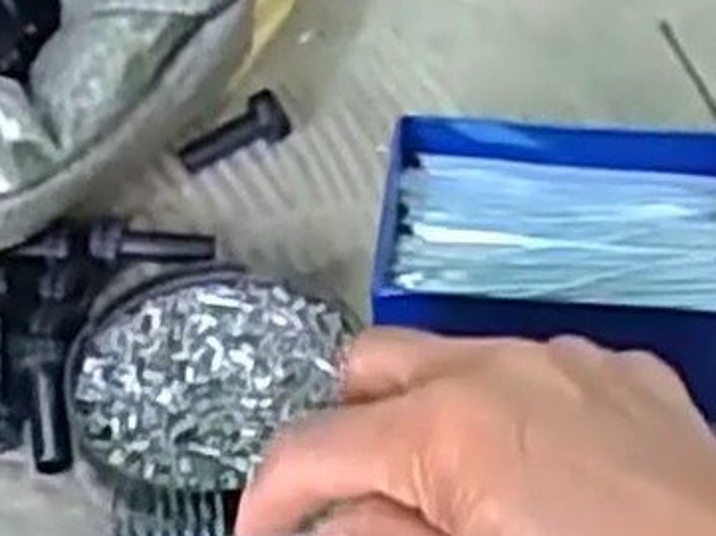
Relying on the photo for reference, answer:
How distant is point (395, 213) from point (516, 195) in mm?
37

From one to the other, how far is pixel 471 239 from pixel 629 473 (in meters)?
0.154

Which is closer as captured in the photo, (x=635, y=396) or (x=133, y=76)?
(x=635, y=396)

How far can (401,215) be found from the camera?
0.420 metres

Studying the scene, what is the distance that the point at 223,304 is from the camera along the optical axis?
422 mm

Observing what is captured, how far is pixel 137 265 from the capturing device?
0.443 meters

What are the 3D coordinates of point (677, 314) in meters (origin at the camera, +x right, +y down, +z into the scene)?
(0.089, 0.013, 0.388)

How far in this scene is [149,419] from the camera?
39.5 centimetres

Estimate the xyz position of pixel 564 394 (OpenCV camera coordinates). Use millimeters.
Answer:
(42, 25, 281)

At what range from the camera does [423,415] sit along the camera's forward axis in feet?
0.908

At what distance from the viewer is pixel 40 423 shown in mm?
393

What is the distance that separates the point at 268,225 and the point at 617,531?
0.230 metres

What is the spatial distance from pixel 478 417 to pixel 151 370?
0.157 metres

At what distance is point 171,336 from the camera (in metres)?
0.415

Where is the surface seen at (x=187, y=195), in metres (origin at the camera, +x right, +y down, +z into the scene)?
(-0.056, -0.024, 0.473)

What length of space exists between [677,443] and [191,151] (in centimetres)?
24.5

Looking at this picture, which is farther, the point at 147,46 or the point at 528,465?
the point at 147,46

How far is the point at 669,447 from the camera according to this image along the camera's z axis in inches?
10.97

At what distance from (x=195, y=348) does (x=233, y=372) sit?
0.014 m

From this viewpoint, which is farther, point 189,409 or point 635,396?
point 189,409

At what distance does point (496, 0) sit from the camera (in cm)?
55.7
